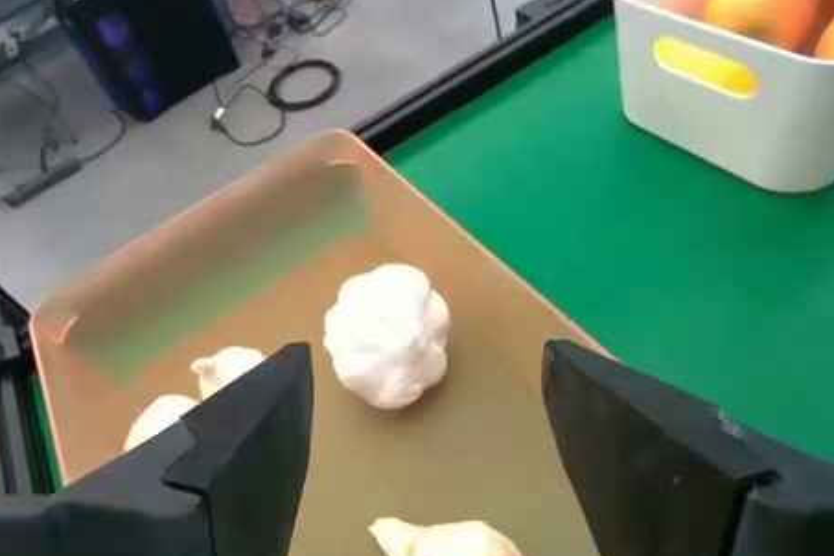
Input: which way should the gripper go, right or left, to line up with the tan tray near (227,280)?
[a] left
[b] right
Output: [a]
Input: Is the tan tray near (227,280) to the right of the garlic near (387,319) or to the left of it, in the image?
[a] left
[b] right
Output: [a]
